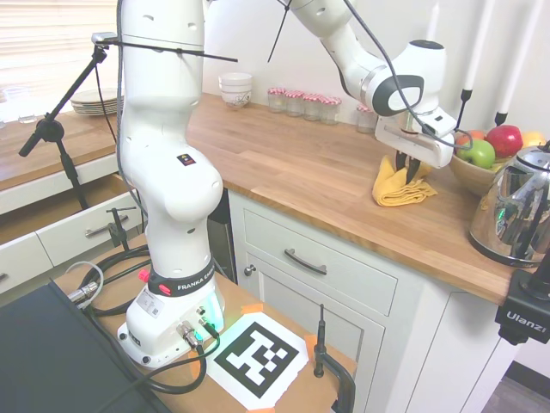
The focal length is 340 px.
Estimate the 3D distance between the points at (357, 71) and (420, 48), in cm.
12.7
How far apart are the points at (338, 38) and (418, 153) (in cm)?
31.9
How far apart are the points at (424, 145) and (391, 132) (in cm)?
9.3
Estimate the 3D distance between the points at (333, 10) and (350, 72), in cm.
22.0
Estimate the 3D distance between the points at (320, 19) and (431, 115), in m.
0.339
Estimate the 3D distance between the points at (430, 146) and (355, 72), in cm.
23.4
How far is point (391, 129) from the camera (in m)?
0.822
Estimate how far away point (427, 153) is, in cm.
76.3
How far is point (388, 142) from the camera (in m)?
0.845
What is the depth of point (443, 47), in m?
0.645
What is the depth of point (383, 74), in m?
0.652
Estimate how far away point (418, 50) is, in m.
0.644
